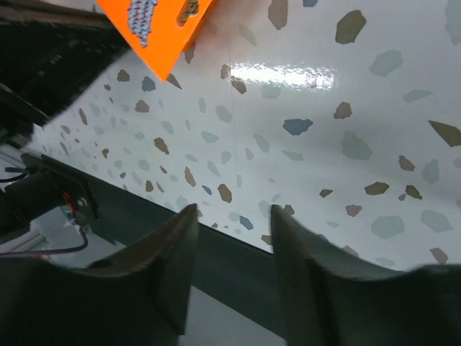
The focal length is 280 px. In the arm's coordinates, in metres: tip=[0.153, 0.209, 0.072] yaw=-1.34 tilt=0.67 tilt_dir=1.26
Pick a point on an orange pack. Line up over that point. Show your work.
Orange pack: pixel (160, 29)
Going straight down, the gripper lands at: (288, 162)
Error right in the image ≈ -0.058 m
Error up in the image ≈ 0.082 m
Image right, in the arm's axes = (cos(yaw), sin(yaw)) = (cos(-1.34), sin(-1.34)) = (0.229, -0.973)
Image up, in the arm's axes = (-sin(yaw), cos(yaw)) = (0.973, 0.229)
Move = error right × image right + error up × image up = -0.058 × (0.229, -0.973) + 0.082 × (0.973, 0.229) = (0.067, 0.075) m
Goal = tip + move = (0.153, 0.209) + (0.067, 0.075) = (0.220, 0.284) m
Distance to move = √(0.067² + 0.075²) = 0.101 m
Lined up before the move (within 0.02 m)? 0.101 ≥ 0.02, so no
